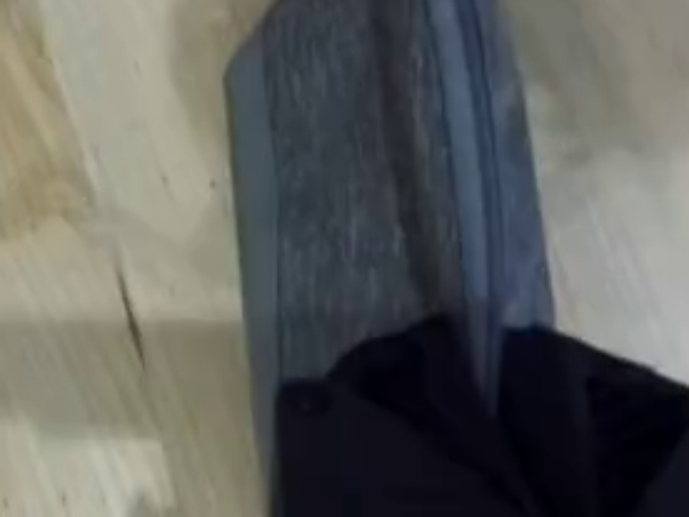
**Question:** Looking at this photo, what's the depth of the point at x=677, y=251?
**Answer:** I'd estimate 307 millimetres.

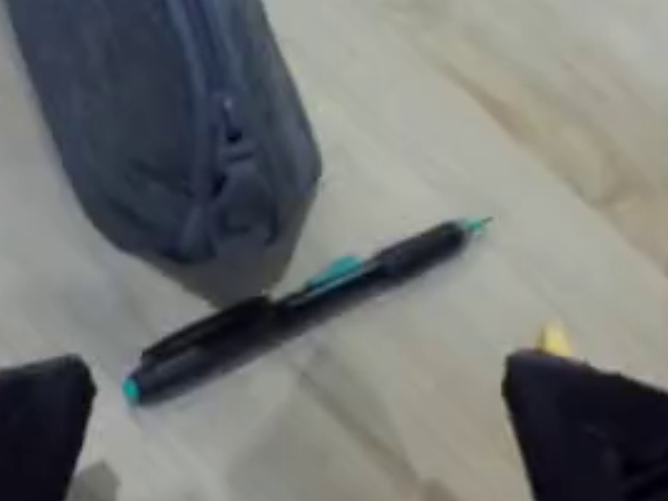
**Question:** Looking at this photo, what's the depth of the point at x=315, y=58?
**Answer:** I'd estimate 354 millimetres.

